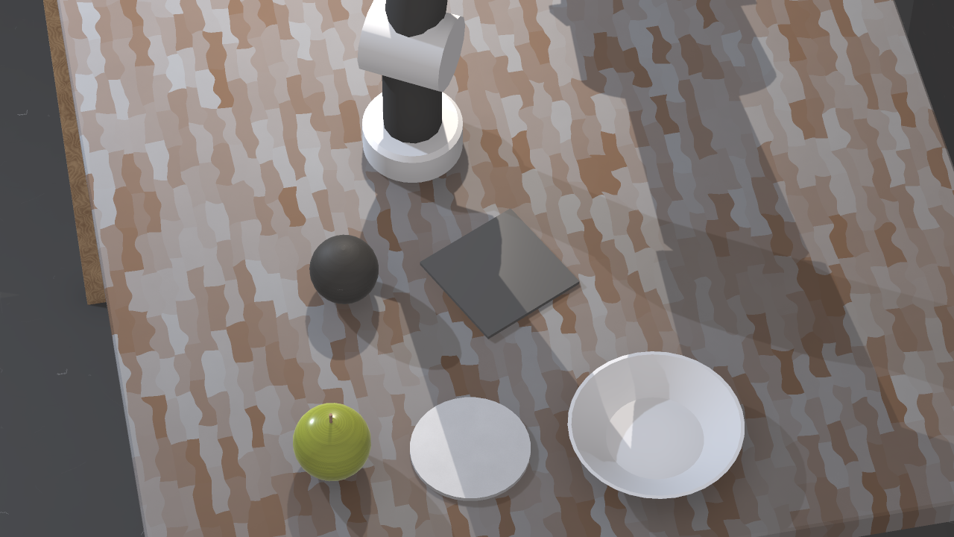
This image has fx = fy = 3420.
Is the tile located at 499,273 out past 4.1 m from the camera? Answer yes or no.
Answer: no
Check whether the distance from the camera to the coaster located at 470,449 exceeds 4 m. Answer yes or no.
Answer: no
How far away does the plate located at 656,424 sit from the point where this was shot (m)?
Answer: 2.74 m
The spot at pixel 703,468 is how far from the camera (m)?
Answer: 2.71 m
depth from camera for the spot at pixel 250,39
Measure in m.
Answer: 2.98 m
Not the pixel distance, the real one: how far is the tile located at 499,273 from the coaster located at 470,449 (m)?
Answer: 0.18 m
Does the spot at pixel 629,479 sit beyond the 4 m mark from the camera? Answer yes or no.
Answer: no
